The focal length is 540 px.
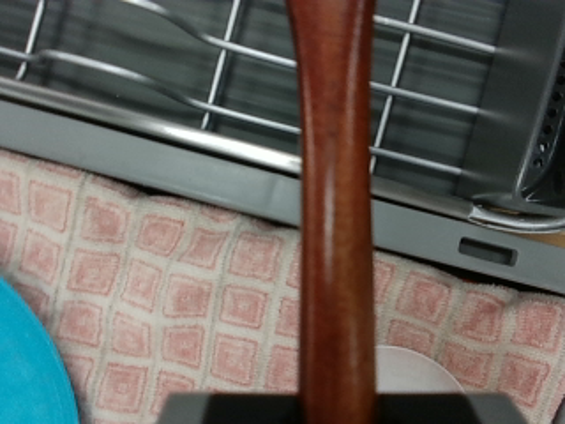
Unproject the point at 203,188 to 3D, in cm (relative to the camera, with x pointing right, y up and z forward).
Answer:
(-3.1, 0.8, 19.3)

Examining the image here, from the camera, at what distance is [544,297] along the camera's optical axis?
203mm

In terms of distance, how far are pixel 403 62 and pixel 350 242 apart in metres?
0.204

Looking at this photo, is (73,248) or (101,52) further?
(101,52)

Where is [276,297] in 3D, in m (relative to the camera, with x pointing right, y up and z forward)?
(-0.006, -0.034, 0.211)

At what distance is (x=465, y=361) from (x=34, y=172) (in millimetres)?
179

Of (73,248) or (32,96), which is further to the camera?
(73,248)

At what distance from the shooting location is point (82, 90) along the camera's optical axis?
0.931 ft

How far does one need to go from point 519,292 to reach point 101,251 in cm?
16.6

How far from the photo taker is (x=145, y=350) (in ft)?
0.726

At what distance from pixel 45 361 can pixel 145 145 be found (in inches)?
3.72

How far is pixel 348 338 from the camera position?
8.0cm

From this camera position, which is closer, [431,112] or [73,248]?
[73,248]

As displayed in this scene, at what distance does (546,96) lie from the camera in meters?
0.157

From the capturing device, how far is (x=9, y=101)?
195 mm

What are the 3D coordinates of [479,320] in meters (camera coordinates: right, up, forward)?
(0.070, -0.041, 0.204)

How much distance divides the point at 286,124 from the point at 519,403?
16.4 cm

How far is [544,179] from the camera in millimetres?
155

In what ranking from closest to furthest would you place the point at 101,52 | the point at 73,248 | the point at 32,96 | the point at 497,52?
the point at 32,96, the point at 73,248, the point at 497,52, the point at 101,52

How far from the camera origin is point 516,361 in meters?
0.201

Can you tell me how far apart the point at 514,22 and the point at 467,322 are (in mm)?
129

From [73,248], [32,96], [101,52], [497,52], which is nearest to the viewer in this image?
[32,96]

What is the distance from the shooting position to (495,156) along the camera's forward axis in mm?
196
